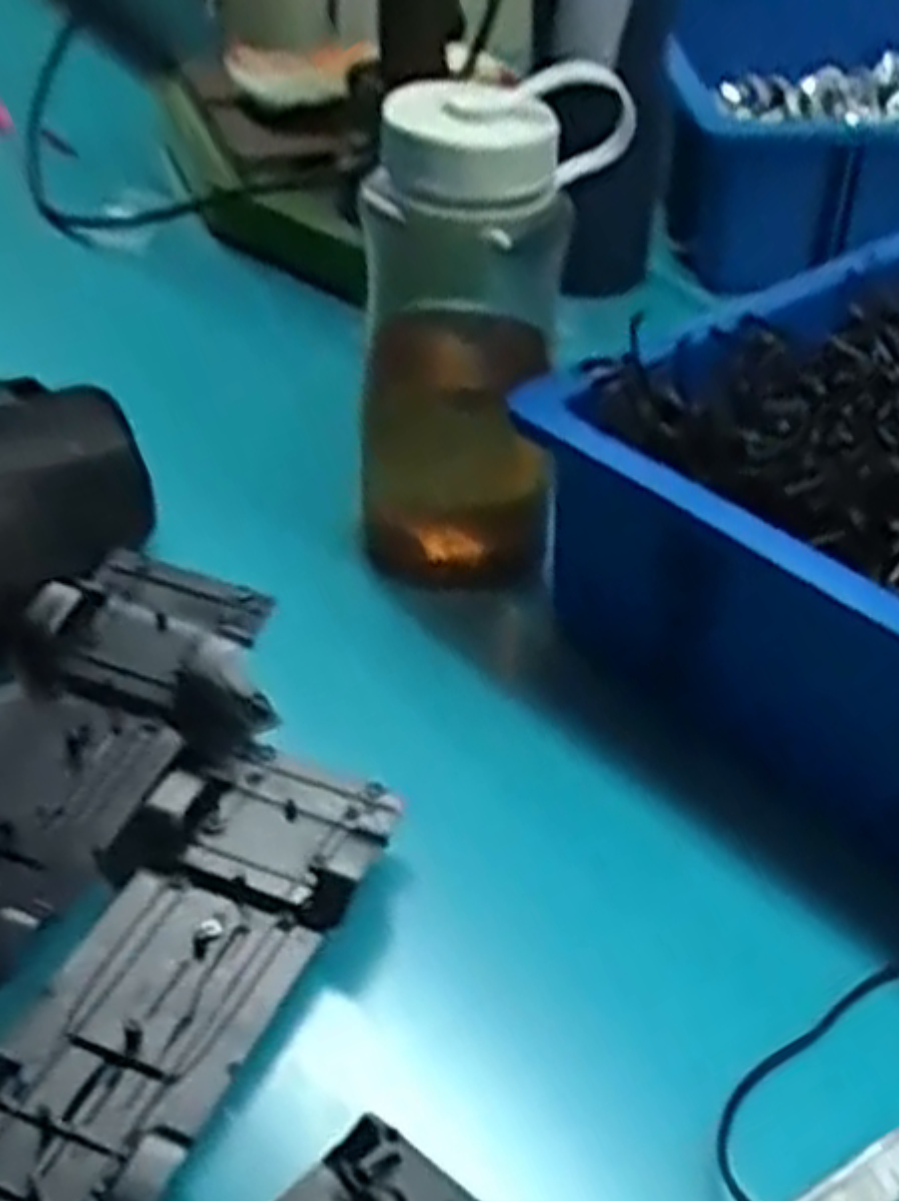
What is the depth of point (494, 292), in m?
0.566
